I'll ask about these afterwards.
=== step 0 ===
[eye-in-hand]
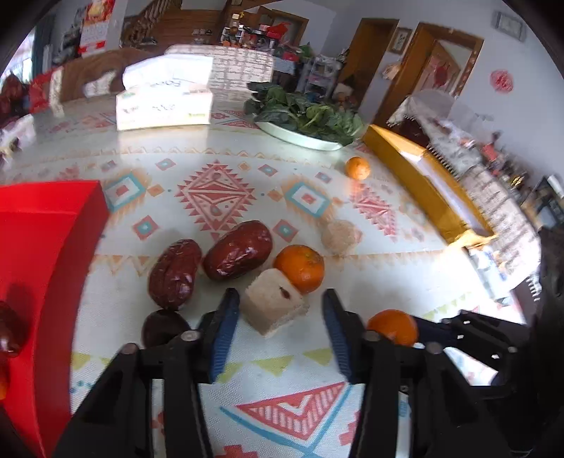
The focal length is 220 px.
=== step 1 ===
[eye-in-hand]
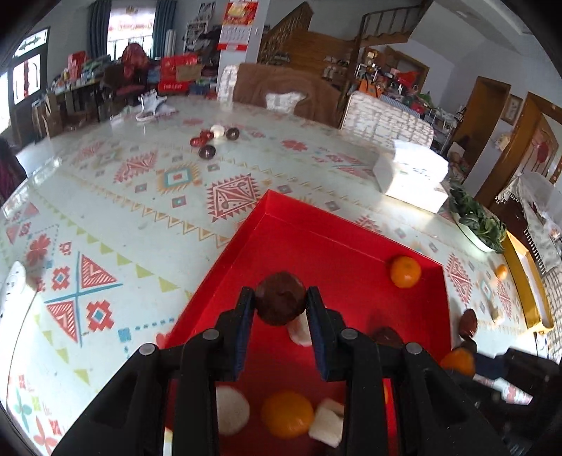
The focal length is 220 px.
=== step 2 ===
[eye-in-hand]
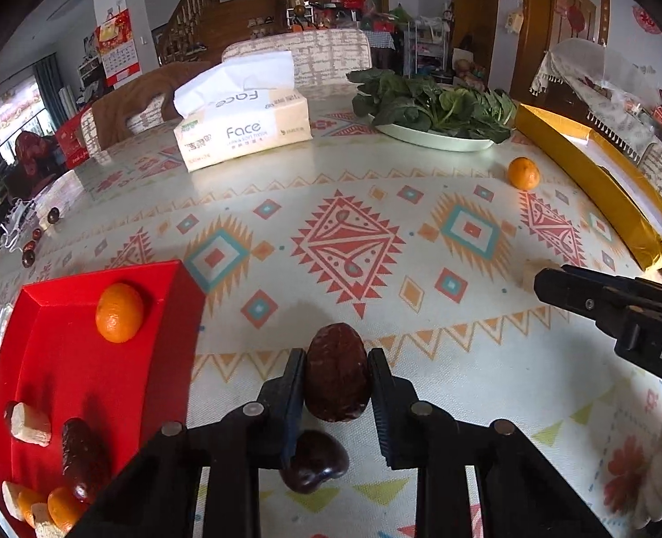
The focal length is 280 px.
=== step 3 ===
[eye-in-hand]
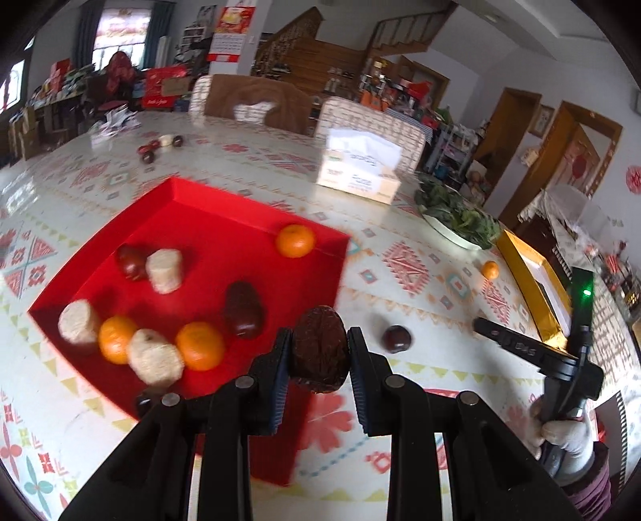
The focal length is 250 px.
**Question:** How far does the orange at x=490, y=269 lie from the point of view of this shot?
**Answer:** 35.3 centimeters.

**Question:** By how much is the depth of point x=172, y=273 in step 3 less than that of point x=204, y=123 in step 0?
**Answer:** 9.6 centimeters.

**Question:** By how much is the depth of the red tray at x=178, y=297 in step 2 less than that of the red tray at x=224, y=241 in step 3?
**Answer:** 12.2 centimeters.

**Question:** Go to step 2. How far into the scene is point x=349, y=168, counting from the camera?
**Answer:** 23.8 centimeters.

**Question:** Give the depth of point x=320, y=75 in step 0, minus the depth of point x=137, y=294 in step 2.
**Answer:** 282.2 centimeters.

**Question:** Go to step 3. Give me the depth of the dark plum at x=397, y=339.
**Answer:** 20.2 centimeters.

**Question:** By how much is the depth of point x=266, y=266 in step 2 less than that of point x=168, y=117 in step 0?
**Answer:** 6.4 centimeters.

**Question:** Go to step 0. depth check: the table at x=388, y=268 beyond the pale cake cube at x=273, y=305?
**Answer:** Yes.

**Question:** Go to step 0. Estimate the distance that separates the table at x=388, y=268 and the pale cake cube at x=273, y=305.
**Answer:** 13.5 centimeters.

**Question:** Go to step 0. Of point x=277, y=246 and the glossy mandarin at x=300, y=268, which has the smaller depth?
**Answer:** The glossy mandarin at x=300, y=268.

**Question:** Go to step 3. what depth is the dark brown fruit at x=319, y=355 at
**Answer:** 10.0 centimeters.

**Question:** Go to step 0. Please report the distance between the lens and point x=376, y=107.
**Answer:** 227.8 centimeters.

